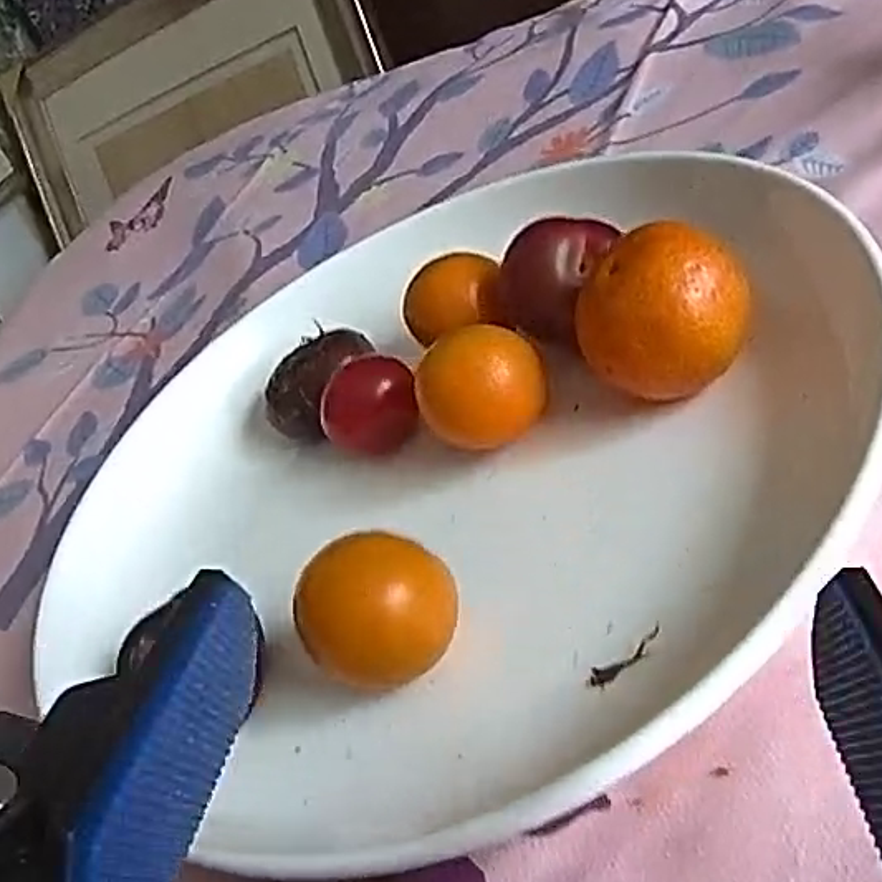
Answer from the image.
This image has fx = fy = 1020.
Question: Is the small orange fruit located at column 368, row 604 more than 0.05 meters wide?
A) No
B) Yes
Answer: A

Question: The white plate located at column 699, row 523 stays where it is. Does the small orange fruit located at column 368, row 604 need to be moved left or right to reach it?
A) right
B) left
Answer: A

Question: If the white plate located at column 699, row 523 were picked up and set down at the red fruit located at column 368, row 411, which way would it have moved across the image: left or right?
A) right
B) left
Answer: B

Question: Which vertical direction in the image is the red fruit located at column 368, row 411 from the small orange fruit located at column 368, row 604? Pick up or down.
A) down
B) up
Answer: B

